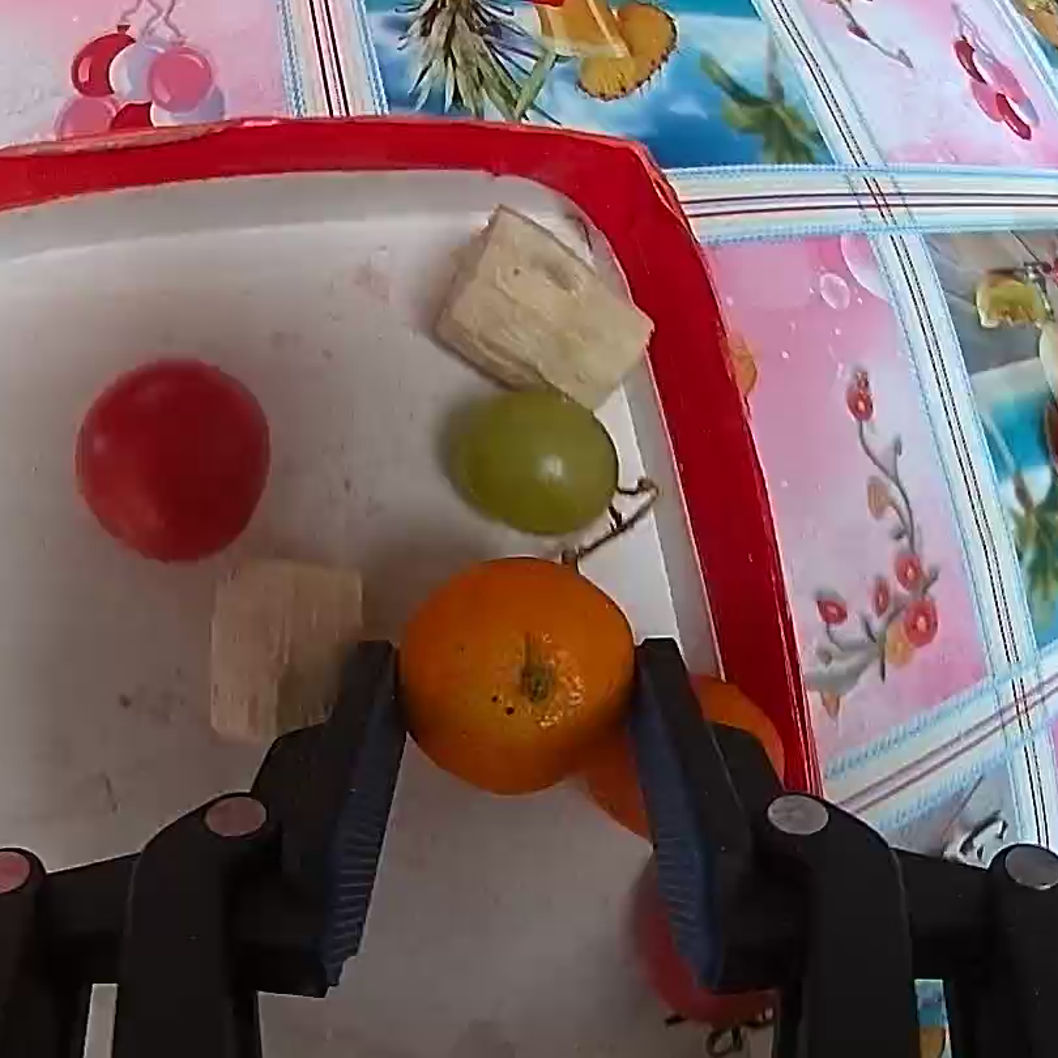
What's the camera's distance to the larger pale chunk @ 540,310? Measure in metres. 0.139m
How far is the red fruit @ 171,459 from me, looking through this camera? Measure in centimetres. 11.2cm
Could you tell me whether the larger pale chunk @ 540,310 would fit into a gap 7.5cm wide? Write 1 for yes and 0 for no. 1
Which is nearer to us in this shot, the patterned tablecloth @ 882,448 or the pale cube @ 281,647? The pale cube
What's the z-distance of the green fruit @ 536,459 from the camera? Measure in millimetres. 138mm
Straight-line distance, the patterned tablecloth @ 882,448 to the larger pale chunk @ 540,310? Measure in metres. 0.105m
